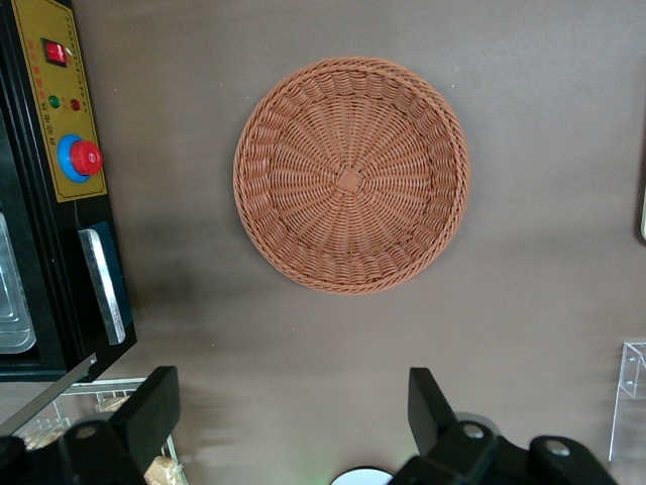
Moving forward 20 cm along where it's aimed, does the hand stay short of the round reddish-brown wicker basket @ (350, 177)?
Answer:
Yes.
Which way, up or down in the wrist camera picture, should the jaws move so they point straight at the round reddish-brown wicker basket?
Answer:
up
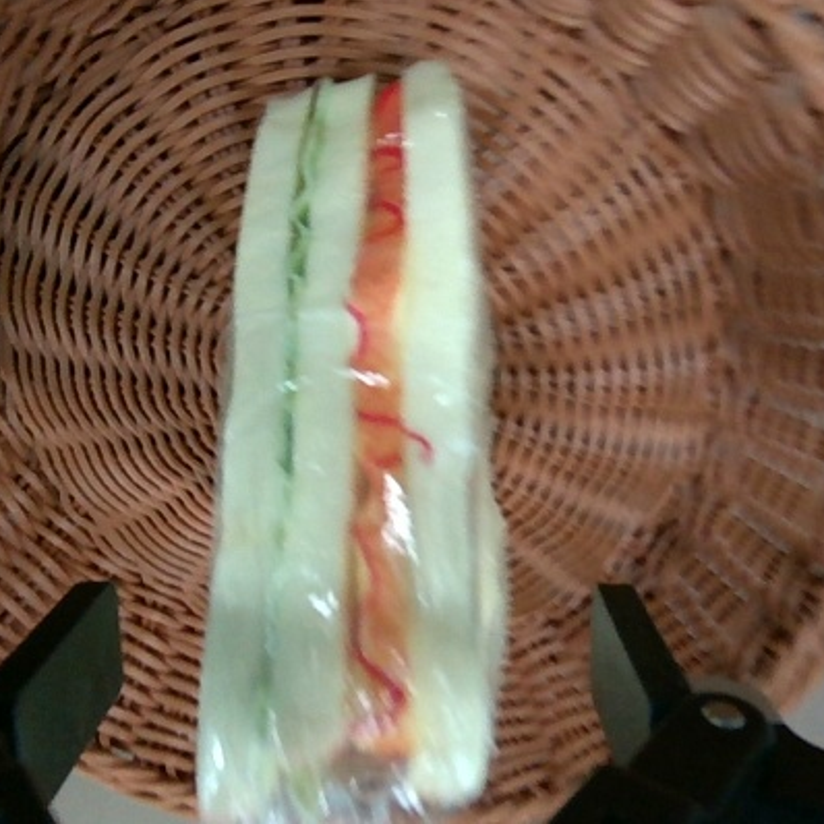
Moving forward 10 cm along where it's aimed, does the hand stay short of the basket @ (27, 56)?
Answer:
No.
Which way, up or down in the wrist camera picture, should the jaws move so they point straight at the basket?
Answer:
up
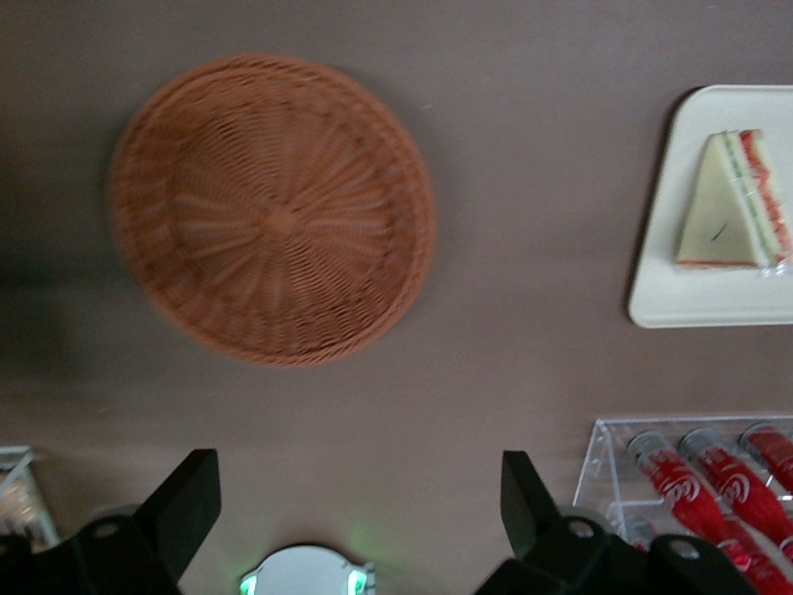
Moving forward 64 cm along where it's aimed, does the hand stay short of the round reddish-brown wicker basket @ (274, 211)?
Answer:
No.
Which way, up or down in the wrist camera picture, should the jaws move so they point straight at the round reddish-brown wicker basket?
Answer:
up
